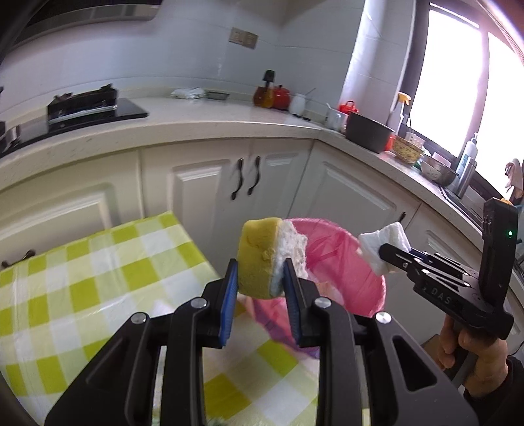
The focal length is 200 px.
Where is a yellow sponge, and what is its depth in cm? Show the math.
Location: (257, 243)
Edges: (254, 297), (261, 219)
Span in the image = sqrt((261 - 254)**2 + (297 - 219)**2) = 78 px
Actual span ~ 4.8 cm
Depth = focal length * actual span / span in the image = 200 * 4.8 / 78 = 12.3 cm
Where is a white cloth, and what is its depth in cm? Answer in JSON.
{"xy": [392, 234], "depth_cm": 19.2}
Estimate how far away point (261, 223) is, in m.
0.12
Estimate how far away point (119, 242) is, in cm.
31.8
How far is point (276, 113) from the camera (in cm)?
72.3
